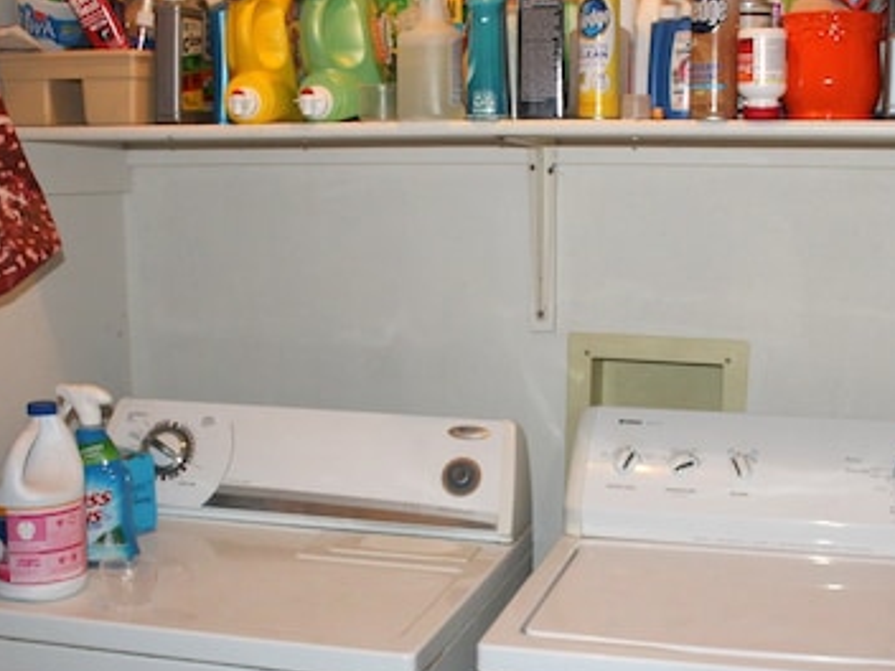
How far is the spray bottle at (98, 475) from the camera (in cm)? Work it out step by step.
Opposite edges: (83, 384), (117, 566)
Actual span ≈ 27.6 cm
Span in pixels = √((117 − 83)² + (566 − 384)²) = 185 px
Focal length ≈ 1320 px
Depth = focal length × actual span / span in pixels = 1320 × 27.6 / 185 = 196.9 cm
